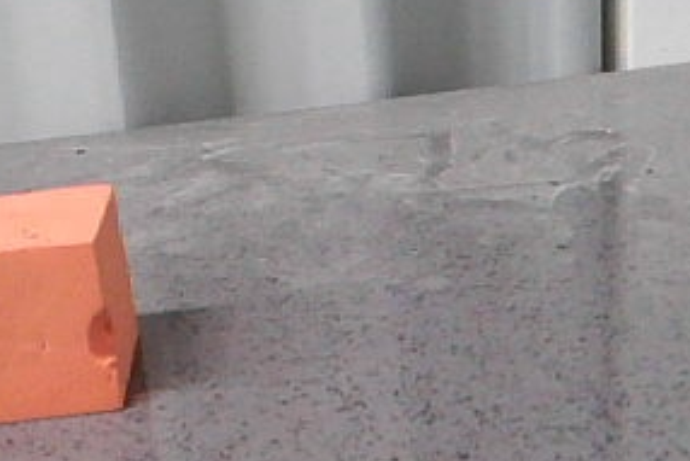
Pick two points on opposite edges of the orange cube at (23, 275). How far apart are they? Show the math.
Real span: about 8.0 cm
Edge pixels: (12, 196), (43, 416)
Span in pixels = sqrt((43 - 12)^2 + (416 - 196)^2) = 222 px
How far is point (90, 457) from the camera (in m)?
0.377
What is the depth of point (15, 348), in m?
0.395
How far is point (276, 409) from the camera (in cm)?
39.4
